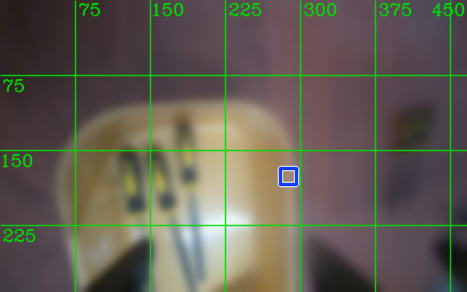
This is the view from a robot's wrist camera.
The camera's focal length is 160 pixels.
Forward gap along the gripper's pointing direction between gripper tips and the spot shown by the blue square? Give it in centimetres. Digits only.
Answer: 5.5
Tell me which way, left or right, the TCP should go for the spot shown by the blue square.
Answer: right
